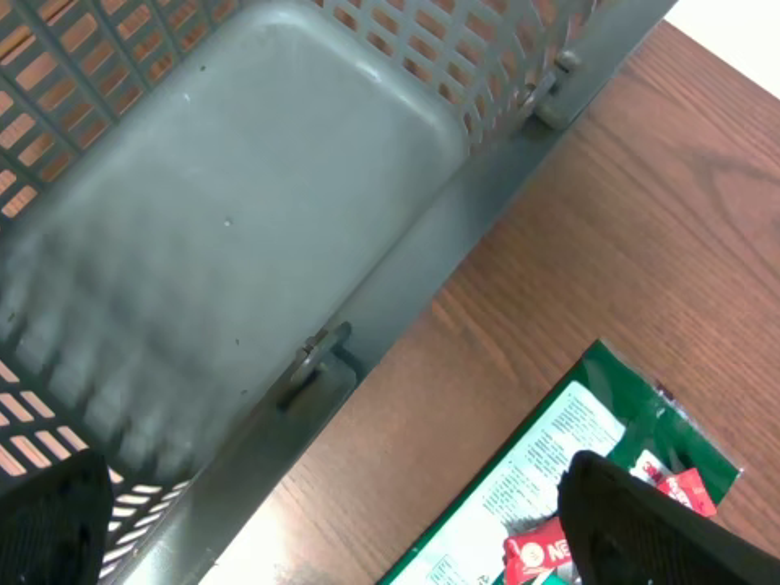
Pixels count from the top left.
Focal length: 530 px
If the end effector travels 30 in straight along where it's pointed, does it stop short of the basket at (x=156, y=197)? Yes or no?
no
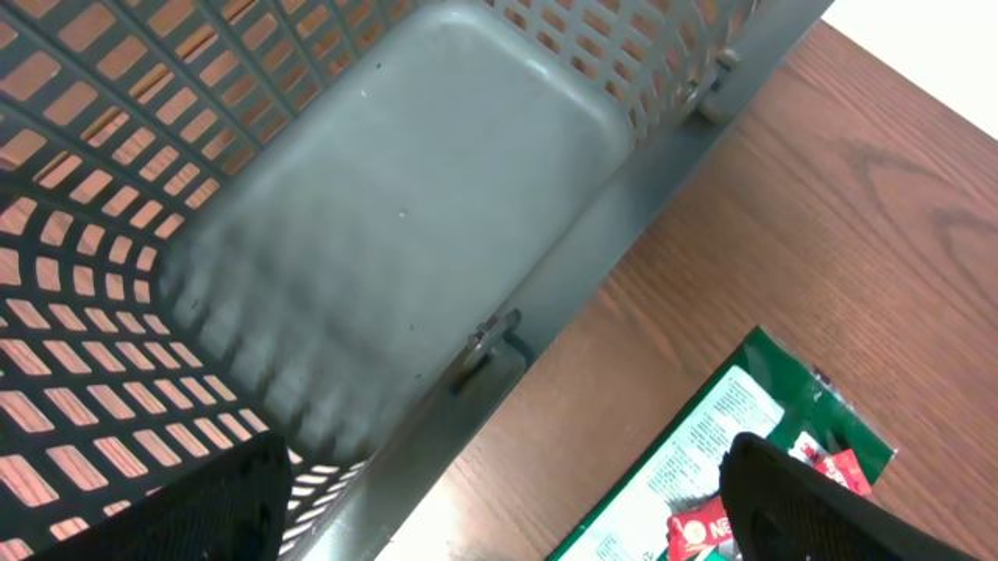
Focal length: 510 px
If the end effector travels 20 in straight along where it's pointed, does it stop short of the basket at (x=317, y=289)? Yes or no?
no
